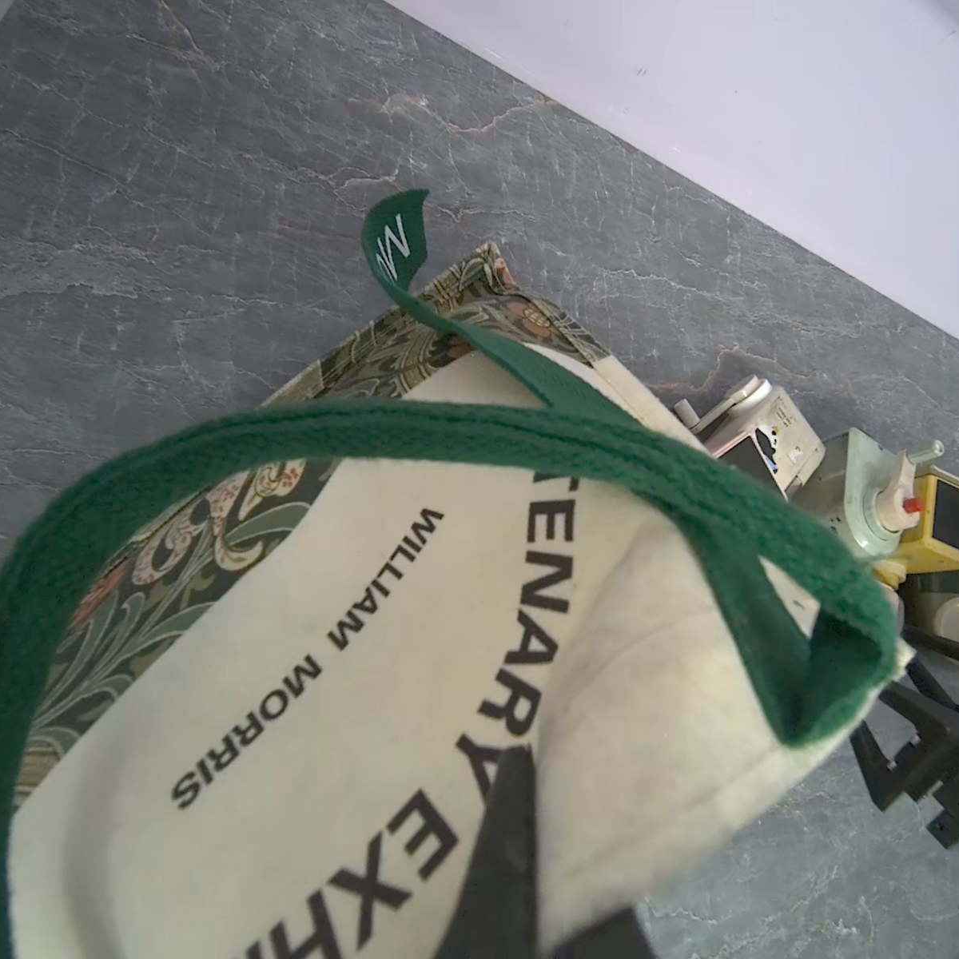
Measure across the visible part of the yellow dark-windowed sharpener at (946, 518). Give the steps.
Physical size ≈ 6.6 cm
Opposite edges: (932, 571), (958, 477)
Size in the image = √((958 − 932)² + (571 − 477)²) = 98 px
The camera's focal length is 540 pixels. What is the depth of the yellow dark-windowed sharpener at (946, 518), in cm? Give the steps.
Distance = focal length × physical size / size in the image = 540 × 6.6 / 98 = 36.4 cm
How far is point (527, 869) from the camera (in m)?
0.065
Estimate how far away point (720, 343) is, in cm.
43.9
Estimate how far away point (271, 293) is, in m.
0.318
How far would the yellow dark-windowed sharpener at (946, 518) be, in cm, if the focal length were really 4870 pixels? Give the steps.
Distance = focal length × physical size / size in the image = 4870 × 6.6 / 98 = 328.0 cm
